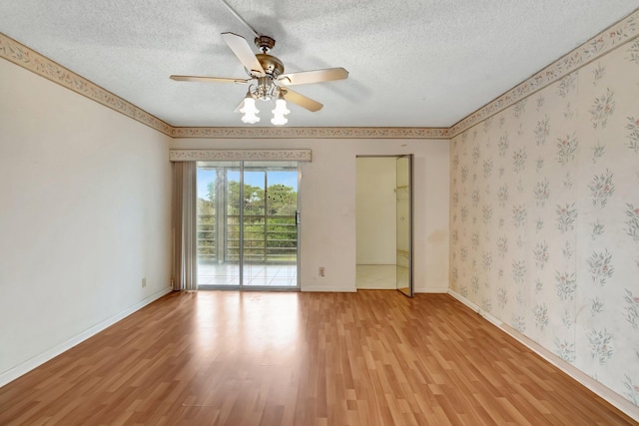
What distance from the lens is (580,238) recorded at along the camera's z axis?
2018 millimetres

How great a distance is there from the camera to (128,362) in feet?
7.42

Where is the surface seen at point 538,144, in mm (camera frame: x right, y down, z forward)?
(1936, -609, 2426)

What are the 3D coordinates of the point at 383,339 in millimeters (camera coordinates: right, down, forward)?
(621, 1222, 2646)

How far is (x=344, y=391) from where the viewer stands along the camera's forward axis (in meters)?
1.90

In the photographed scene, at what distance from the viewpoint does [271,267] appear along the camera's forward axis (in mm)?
4277

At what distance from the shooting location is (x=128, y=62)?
7.51ft

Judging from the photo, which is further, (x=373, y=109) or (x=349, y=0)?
(x=373, y=109)

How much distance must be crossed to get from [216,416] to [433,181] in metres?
3.84

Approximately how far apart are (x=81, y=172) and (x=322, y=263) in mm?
3028

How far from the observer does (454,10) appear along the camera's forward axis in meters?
1.66

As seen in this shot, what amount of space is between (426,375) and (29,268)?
10.4 feet

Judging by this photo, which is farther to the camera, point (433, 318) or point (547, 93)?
point (433, 318)

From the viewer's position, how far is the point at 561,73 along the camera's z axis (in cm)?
217

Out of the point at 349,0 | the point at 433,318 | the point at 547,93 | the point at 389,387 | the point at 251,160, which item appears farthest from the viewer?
the point at 251,160

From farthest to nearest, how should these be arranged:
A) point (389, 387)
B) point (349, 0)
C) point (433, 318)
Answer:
1. point (433, 318)
2. point (389, 387)
3. point (349, 0)

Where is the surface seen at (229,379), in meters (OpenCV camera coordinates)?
(-0.67, 1.24, 2.04)

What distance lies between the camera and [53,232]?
7.56ft

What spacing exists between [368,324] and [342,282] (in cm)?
121

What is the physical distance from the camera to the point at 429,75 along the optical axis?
2471mm

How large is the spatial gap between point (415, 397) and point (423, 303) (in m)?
2.00

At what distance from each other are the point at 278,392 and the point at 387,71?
8.79ft

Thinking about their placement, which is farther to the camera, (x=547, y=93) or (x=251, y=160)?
(x=251, y=160)
